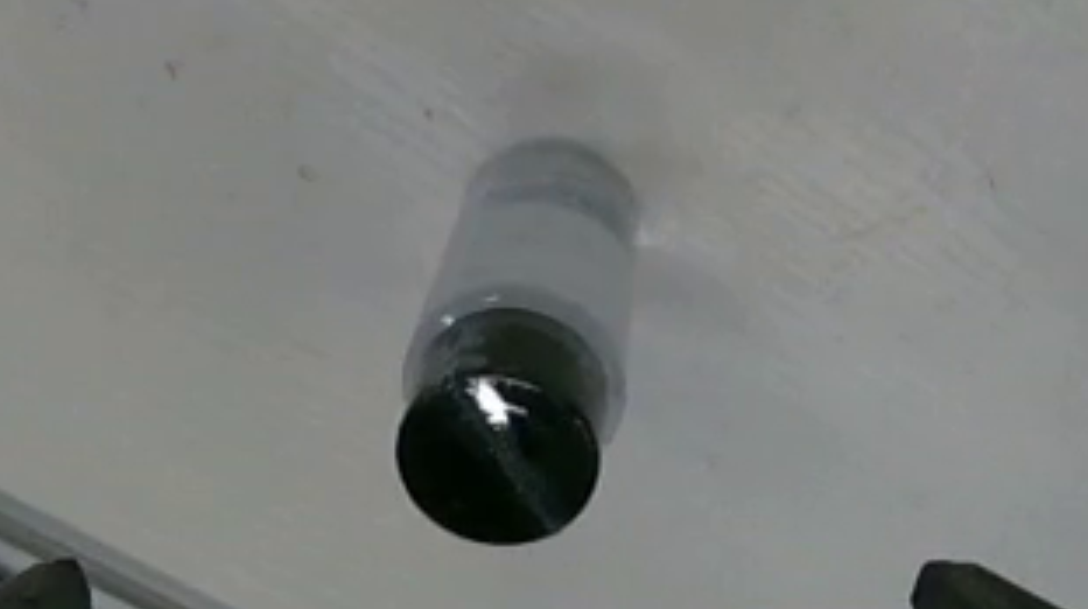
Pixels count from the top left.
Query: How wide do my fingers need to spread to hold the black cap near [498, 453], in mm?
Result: approximately 28 millimetres
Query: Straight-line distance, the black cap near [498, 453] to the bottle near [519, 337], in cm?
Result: approximately 1.7 centimetres
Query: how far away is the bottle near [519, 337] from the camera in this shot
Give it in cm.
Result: approximately 19.5 centimetres
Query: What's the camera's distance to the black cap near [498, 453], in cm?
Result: approximately 19.0 centimetres
